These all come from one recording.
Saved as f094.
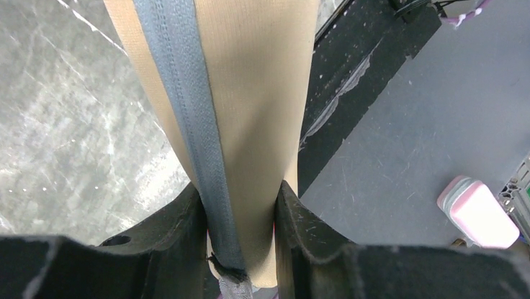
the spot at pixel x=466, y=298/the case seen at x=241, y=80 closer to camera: the spot at pixel x=466, y=298
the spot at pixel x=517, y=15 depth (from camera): 486 mm
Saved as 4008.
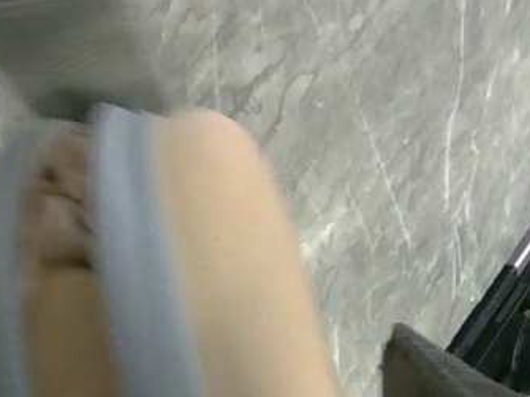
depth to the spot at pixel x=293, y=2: 245 mm
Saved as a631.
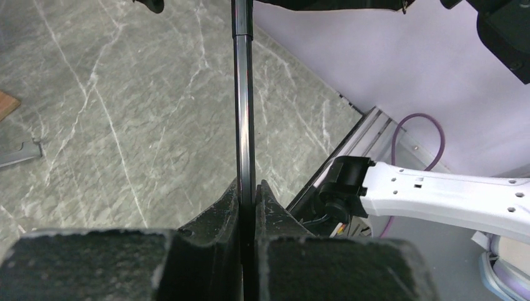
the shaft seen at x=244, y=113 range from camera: 104 mm
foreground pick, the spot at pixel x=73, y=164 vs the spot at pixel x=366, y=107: the spot at pixel x=73, y=164
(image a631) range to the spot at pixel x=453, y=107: 526 mm
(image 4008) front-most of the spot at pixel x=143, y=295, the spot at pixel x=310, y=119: the spot at pixel x=143, y=295
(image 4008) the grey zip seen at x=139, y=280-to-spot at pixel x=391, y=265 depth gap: 238 mm
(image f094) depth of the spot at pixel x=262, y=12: 68 mm
